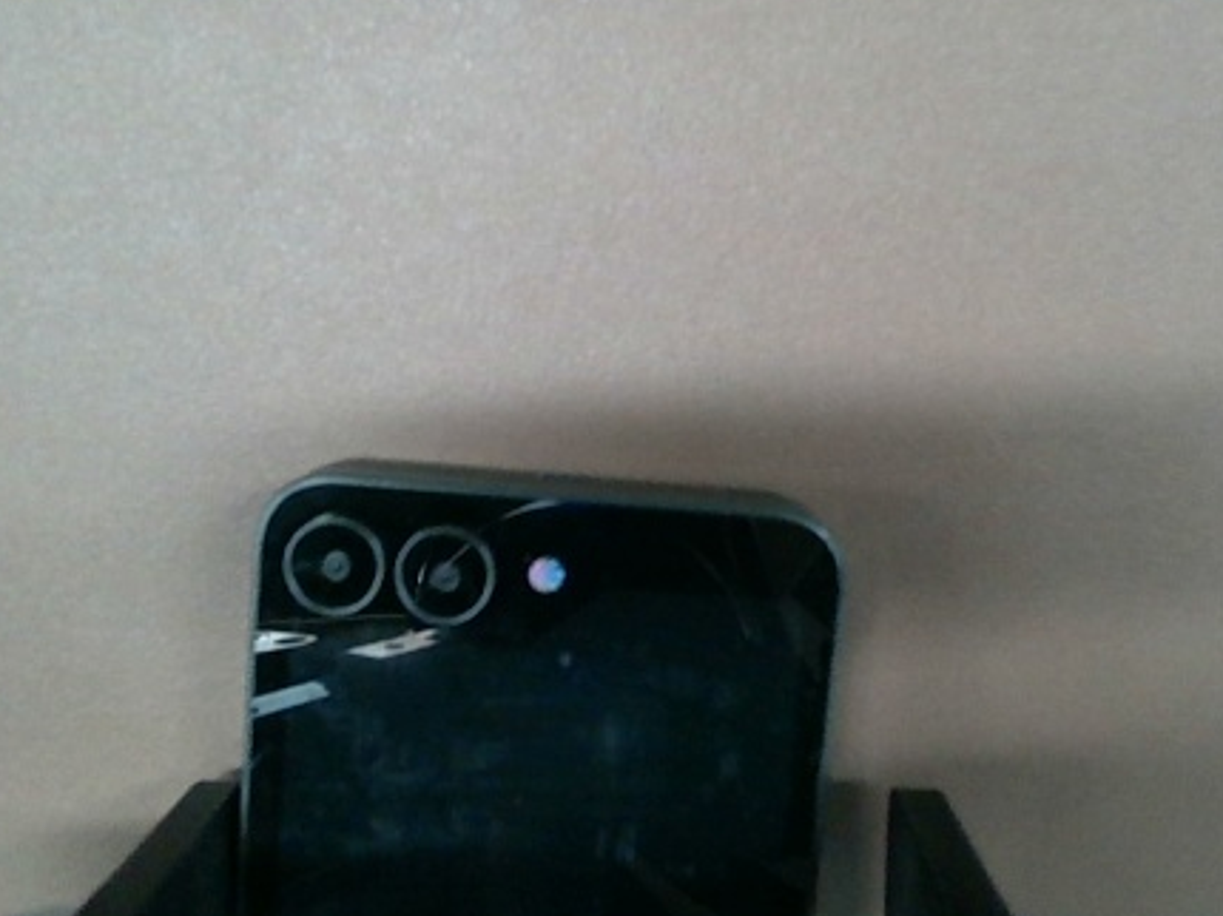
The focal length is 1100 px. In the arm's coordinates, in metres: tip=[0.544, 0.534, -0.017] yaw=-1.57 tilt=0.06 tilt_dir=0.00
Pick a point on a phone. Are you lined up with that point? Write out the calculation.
Phone: pixel (541, 695)
Spot straight below the gripper: (580, 817)
Gap right in the picture ≈ -0.002 m
Gap up in the picture ≈ 0.028 m
Picture right, in the arm's axes = (cos(yaw), sin(yaw)) = (cos(-1.57), sin(-1.57)) = (0.001, -1.000)
Picture up, in the arm's axes = (-sin(yaw), cos(yaw)) = (1.000, 0.001)
Move = gap right * picture right + gap up * picture up = -0.002 * (0.001, -1.000) + 0.028 * (1.000, 0.001) = (0.028, 0.002) m
Target = tip + move = (0.544, 0.534) + (0.028, 0.002) = (0.572, 0.536) m
Distance to move = sqrt(0.028^2 + 0.002^2) = 0.028 m
Lined up (within 0.02 m)? 0.028 >= 0.02, so no
